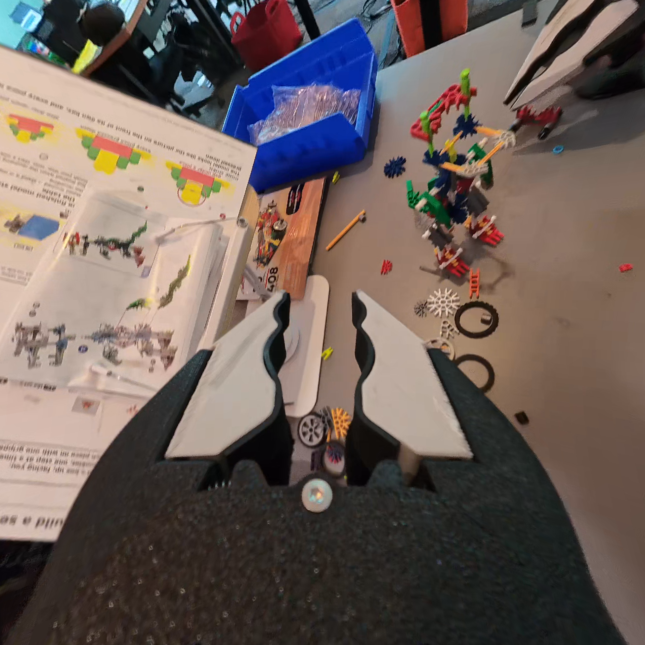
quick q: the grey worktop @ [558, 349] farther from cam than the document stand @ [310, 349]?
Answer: Nope.
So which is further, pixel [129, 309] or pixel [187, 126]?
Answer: Pixel [187, 126].
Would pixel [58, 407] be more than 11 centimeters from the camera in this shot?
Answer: Yep.
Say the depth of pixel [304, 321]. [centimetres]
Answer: 43.7 centimeters.
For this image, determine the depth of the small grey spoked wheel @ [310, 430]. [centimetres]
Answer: 37.4 centimeters.
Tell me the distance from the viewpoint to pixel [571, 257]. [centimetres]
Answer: 30.1 centimeters.
